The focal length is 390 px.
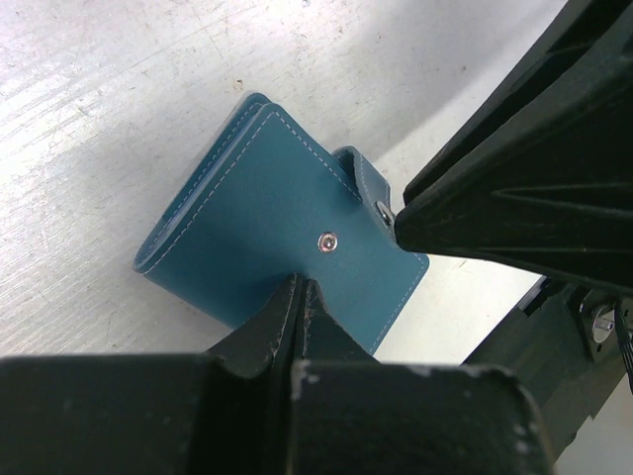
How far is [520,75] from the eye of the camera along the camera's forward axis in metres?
0.101

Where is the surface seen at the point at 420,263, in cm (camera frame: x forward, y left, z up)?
(17.4, -4.7, -1.0)

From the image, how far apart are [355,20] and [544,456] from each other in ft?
0.554

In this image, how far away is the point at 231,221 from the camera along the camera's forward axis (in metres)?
0.133

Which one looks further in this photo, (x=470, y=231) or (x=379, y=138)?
(x=379, y=138)

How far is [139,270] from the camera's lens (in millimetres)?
123

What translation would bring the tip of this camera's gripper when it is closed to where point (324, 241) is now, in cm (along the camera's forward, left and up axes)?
(0.2, -0.9, 1.7)

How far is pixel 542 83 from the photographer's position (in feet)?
0.321

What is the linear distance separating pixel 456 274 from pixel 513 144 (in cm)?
13.6

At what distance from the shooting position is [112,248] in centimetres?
13.2

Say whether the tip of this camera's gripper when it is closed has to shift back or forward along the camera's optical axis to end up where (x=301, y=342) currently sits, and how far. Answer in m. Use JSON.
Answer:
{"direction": "back", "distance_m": 0.064}

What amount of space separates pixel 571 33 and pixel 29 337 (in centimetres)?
17.6

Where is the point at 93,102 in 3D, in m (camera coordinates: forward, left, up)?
(0.122, 0.070, 0.044)

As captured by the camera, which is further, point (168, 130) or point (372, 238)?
point (372, 238)

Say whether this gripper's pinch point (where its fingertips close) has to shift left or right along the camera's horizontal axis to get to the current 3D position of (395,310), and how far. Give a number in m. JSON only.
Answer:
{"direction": "right", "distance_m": 0.041}

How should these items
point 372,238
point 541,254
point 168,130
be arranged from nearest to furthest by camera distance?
point 541,254
point 168,130
point 372,238

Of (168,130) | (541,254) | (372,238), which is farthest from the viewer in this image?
(372,238)

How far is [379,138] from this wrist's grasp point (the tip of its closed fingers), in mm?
77

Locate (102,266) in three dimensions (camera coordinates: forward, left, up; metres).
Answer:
(0.131, 0.072, -0.008)

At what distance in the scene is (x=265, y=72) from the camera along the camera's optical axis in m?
0.146

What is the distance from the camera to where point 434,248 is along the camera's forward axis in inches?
4.76

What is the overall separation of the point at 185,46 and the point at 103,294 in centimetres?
8.9

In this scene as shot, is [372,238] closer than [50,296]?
No

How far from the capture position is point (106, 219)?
0.129 metres

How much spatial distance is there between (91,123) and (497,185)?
0.122 m

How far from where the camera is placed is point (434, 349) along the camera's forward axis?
0.216 m

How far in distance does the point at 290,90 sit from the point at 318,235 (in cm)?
5.8
